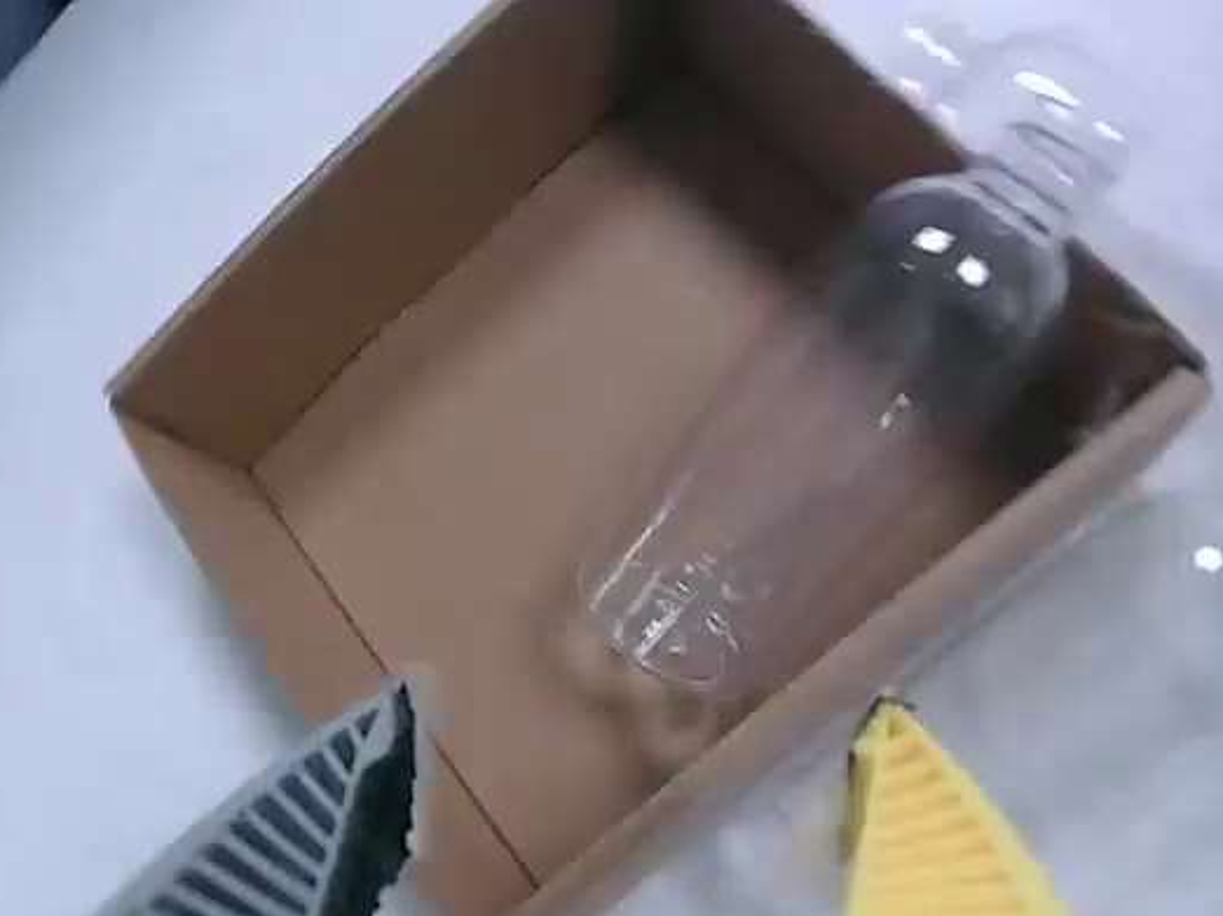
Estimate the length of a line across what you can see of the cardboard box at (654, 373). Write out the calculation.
Actual size ≈ 16.4 cm
Opposite edges: (285, 680), (937, 138)
Size in pixels = √((937 - 285)² + (680 - 138)²) = 848 px
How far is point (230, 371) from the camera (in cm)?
25.5
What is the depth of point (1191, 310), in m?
0.213
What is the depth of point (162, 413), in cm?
25.2
